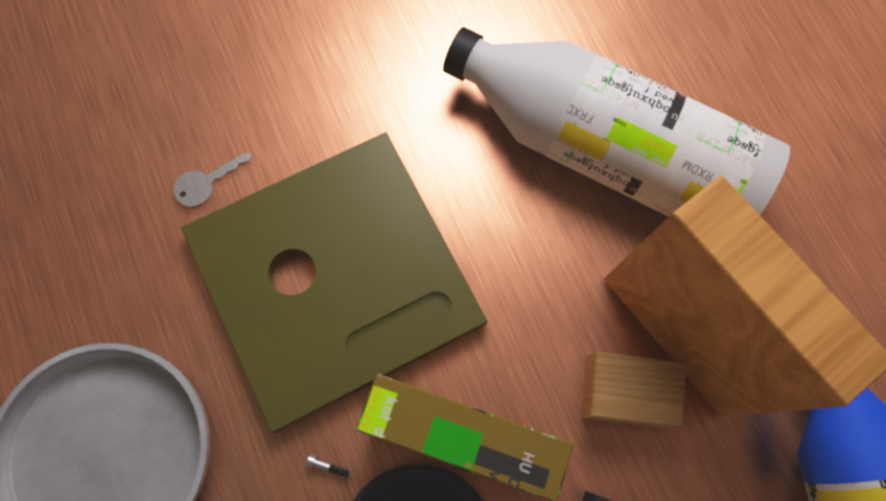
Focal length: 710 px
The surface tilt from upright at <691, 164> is 61 deg.
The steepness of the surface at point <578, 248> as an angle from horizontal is 0 deg.
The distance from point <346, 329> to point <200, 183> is 134 millimetres.
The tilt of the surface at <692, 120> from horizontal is 12 deg.
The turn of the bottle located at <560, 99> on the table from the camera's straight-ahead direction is 64 deg.
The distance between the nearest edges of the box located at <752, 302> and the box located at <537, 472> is 89 millimetres.
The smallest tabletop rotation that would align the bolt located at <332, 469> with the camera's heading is 75 deg.
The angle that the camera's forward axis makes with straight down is 15 deg.
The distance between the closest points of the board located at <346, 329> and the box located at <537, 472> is 5 millimetres.
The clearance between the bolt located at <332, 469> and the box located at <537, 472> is 23 millimetres.
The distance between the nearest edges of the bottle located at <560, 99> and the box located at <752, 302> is 18 millimetres.
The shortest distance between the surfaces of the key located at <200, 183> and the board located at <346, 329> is 13 millimetres.
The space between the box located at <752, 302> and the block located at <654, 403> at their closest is 4 millimetres.
